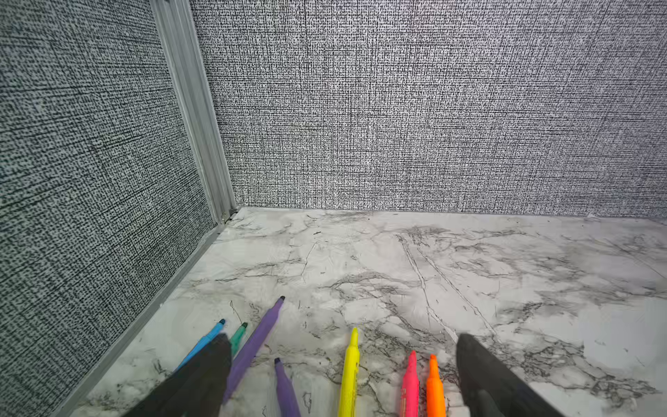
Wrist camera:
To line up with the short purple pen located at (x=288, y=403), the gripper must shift left.
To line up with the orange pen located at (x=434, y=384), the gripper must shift right.
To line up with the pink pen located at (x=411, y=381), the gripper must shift right.
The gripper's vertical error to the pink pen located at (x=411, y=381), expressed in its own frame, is 0.143 metres down.
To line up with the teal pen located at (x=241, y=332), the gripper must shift left.
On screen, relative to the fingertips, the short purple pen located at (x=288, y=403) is lower.
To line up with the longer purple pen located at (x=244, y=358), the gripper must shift left.
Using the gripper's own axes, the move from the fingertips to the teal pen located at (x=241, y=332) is 0.111 metres to the left, 0.141 metres down and 0.113 metres forward.
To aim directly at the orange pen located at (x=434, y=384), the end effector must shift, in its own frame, down.
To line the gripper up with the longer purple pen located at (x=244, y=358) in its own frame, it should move 0.097 metres to the left and 0.140 metres down.
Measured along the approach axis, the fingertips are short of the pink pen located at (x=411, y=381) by 0.066 metres.
